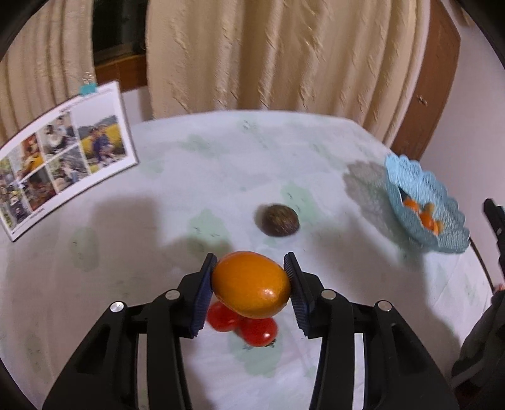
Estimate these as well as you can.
Q: how wide would u say the dark brown round fruit at pixel (281, 221) is
A: 3.9 cm
Q: What's the distance from my viewpoint to the dark brown round fruit at pixel (281, 221)?
A: 19.6 cm
Q: the depth at the light blue lattice basket at pixel (406, 175)?
A: 28.9 cm
